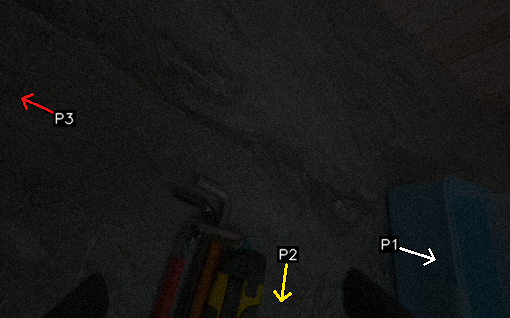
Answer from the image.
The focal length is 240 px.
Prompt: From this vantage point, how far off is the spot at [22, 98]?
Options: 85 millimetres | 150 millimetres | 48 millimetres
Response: 150 millimetres

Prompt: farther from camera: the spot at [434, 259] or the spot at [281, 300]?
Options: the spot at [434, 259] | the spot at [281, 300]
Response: the spot at [434, 259]

